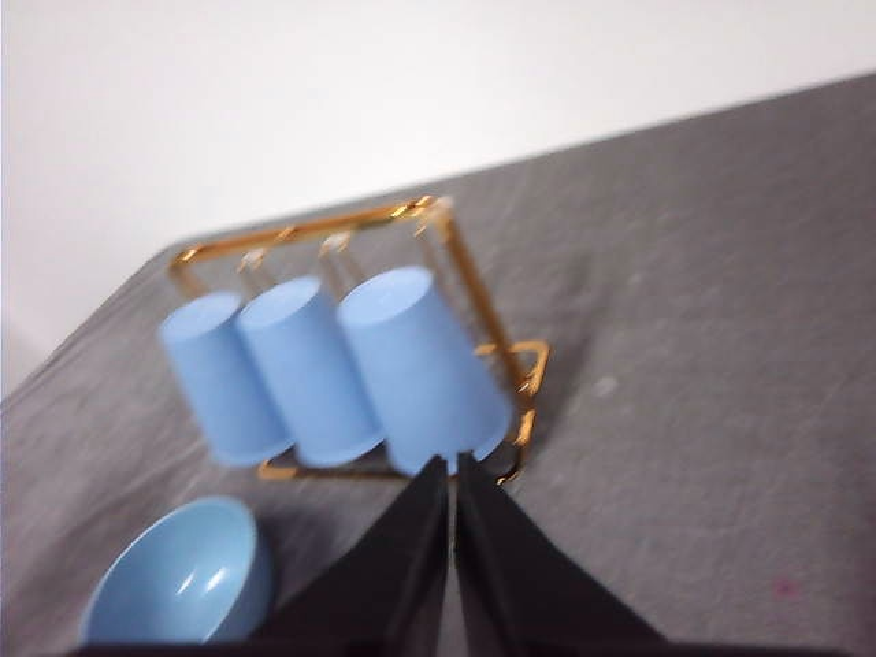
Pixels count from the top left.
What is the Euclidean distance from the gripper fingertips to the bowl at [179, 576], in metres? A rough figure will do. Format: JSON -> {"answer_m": 0.38}
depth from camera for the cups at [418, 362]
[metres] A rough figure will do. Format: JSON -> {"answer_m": 0.34}
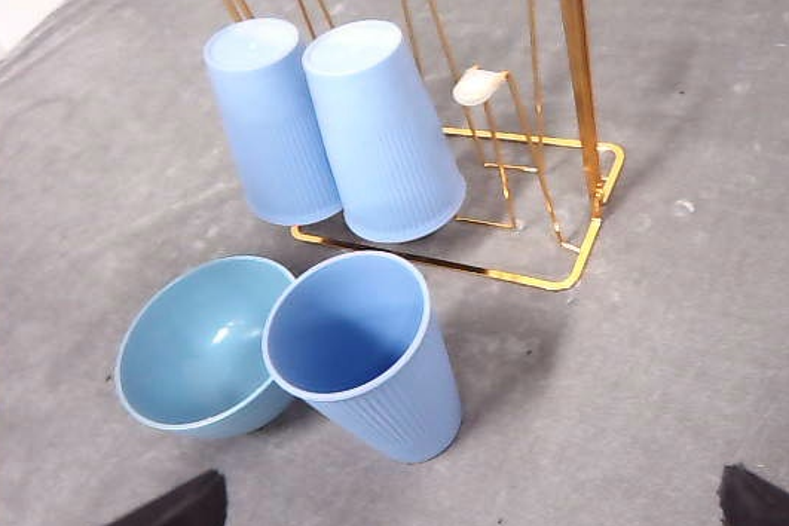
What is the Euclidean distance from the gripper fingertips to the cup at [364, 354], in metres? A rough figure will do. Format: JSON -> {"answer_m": 0.26}
